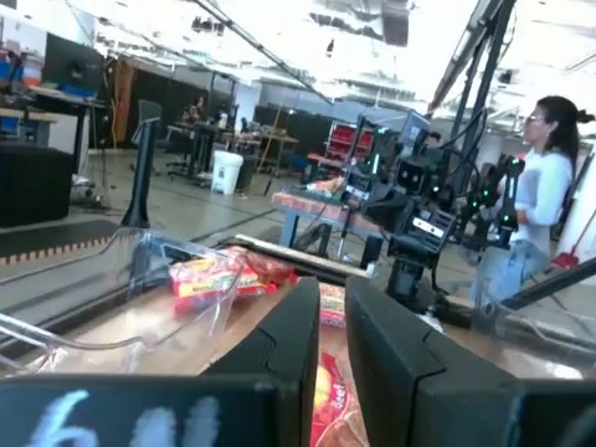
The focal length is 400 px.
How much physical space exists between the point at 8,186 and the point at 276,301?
312.7cm

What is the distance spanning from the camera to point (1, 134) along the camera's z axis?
3649mm

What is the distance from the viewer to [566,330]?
0.712 m

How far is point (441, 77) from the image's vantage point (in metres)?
5.073

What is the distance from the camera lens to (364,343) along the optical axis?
0.275 feet

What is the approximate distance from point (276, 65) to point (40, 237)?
3789 mm

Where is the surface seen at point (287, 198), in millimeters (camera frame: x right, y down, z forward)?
(-49, -119, 1884)

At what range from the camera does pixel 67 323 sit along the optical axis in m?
0.448

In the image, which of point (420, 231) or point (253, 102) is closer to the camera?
point (420, 231)

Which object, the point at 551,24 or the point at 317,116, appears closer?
the point at 551,24

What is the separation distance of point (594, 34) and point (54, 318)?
542.8 centimetres

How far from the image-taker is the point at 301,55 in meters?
5.404

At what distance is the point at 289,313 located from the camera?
0.265 ft

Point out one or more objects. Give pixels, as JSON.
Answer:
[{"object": "person", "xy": [539, 186]}]

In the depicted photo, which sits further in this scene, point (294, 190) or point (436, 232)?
point (294, 190)

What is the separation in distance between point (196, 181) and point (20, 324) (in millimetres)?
6084

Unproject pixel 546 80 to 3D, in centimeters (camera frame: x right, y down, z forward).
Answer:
(294.9, -169.9, 472.1)

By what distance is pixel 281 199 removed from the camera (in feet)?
6.211
